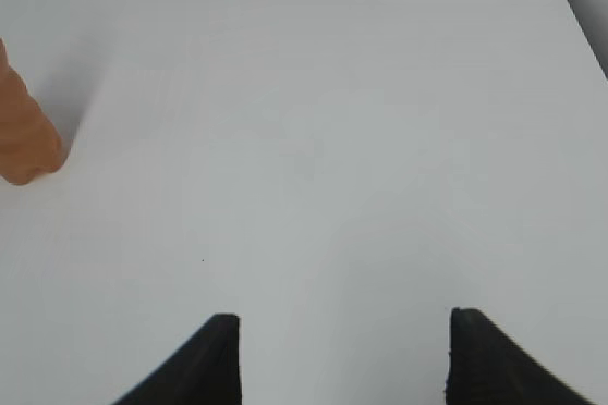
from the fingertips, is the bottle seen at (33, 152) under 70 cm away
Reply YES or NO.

YES

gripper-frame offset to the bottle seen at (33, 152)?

left: 24.2 cm, down: 4.0 cm and forward: 32.6 cm

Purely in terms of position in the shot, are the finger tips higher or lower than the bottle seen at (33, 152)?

lower

